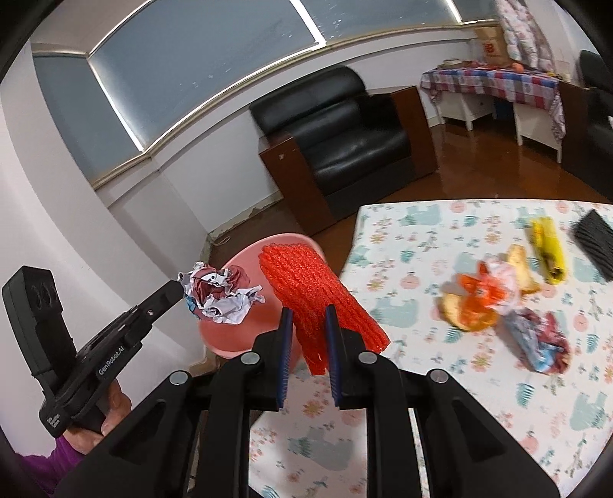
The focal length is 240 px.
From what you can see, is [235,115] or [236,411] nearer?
[236,411]

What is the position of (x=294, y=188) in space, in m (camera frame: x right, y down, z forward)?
(-0.065, -0.313, 1.127)

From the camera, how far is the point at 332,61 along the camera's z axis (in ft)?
4.31

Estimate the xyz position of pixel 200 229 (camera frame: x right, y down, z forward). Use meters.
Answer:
(-0.918, -0.201, 1.880)

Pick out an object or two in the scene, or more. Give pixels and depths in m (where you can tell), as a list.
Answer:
- ball [220, 297]: 0.197 m
- red foam net [313, 294]
- floral table [495, 388]
- black foam net [594, 237]
- yellow wrapper [545, 249]
- crumpled wrapper [544, 339]

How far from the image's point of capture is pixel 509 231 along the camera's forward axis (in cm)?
23.0

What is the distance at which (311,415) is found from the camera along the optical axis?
0.658 feet

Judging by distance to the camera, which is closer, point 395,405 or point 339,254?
point 395,405

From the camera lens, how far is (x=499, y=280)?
161 mm

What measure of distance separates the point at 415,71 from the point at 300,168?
1555mm

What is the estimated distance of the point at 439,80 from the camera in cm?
132.5

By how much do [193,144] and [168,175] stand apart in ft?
1.10

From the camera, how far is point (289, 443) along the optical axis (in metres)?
0.18

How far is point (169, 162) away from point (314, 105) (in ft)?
3.89

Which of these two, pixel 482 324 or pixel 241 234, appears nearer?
pixel 482 324

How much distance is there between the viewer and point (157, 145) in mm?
1396

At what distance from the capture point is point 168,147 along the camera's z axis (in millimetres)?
1444

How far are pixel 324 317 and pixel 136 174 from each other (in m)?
1.70
